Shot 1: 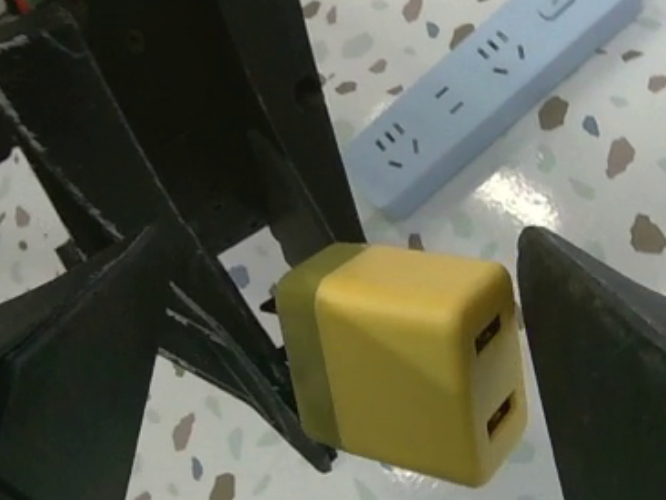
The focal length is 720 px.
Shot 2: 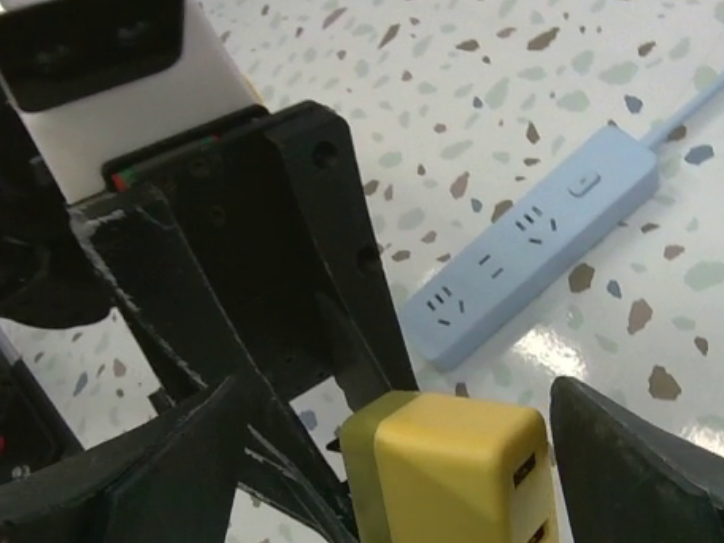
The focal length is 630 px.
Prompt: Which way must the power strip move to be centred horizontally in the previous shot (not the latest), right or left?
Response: Left.

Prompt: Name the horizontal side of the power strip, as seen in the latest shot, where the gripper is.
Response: Left.

